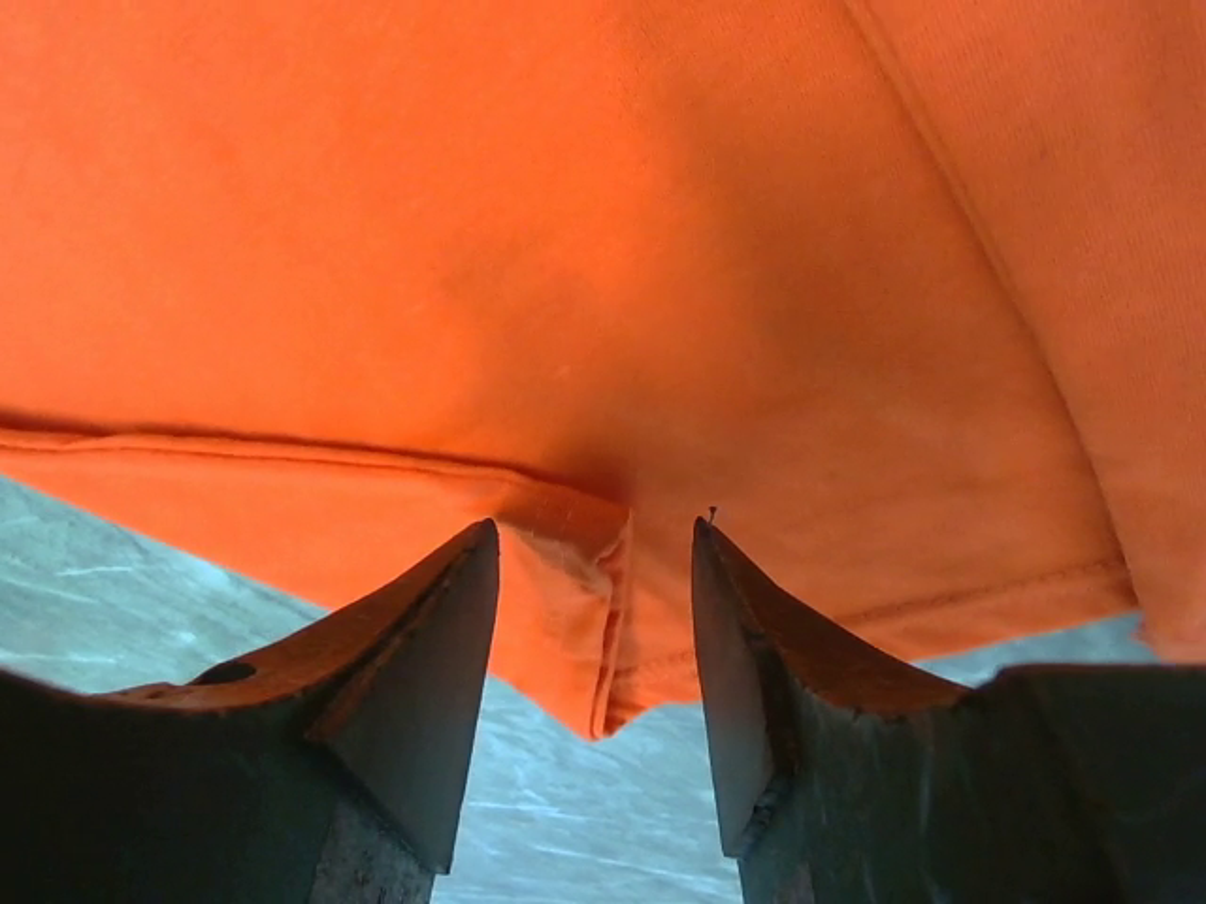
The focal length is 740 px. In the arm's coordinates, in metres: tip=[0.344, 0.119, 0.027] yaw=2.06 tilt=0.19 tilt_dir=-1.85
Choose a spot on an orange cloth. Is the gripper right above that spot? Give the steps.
Orange cloth: pixel (366, 277)
Where the gripper would land: (599, 504)
Offset right in the image ≈ -0.041 m
Offset up in the image ≈ 0.049 m
Image right, in the arm's axes = (cos(yaw), sin(yaw)) = (cos(2.06), sin(2.06)) = (-0.470, 0.883)
Image up, in the arm's axes = (-sin(yaw), cos(yaw)) = (-0.883, -0.470)
Move = offset right * image right + offset up * image up = -0.041 * (-0.470, 0.883) + 0.049 * (-0.883, -0.470) = (-0.024, -0.059) m
Goal = tip + move = (0.344, 0.119) + (-0.024, -0.059) = (0.320, 0.060) m
Distance to move = sqrt((-0.024)^2 + (-0.059)^2) = 0.064 m
Lined up (within 0.02 m)? 0.064 >= 0.02, so no
